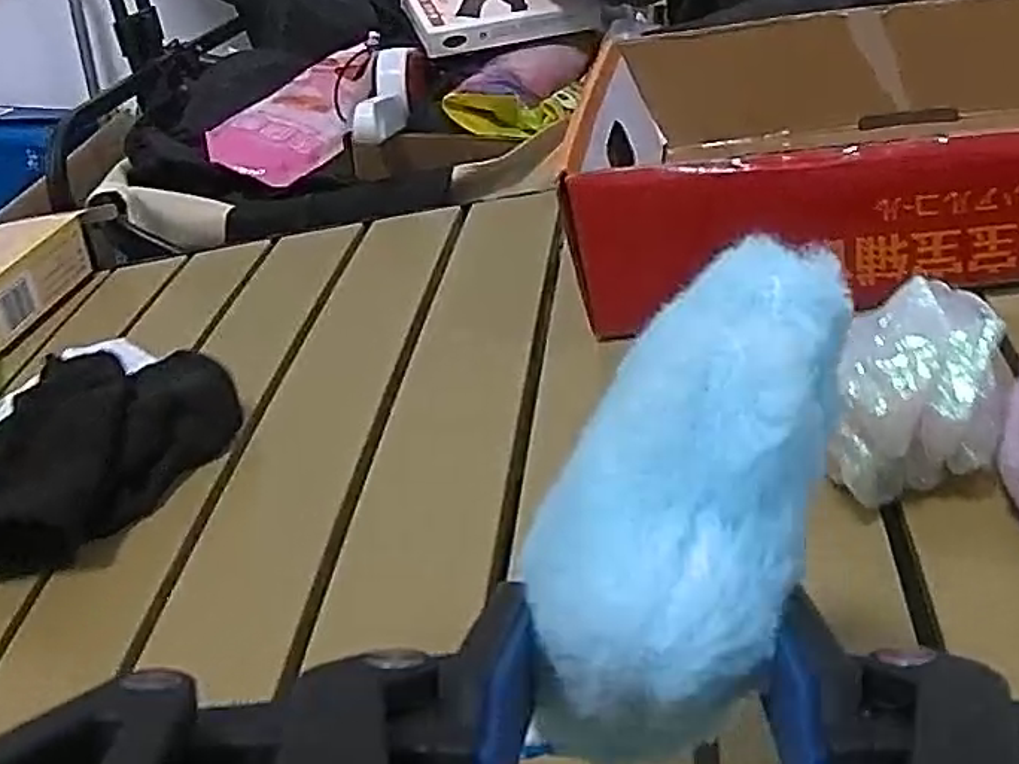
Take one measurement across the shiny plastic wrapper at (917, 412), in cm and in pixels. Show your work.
Actual size ≈ 6.5 cm
Edge pixels: (899, 499), (945, 285)
Apparent size = √((945 − 899)² + (499 − 285)²) = 219 px
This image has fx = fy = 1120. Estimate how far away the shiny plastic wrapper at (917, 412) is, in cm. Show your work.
Distance from the camera = focal length × actual size / apparent size = 1120 × 6.5 / 219 = 33.2 cm
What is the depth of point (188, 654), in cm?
31.4
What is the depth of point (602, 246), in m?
0.43
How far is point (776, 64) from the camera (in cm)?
62.0
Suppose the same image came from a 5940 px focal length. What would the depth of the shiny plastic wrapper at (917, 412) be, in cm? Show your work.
Distance from the camera = focal length × actual size / apparent size = 5940 × 6.5 / 219 = 176.3 cm
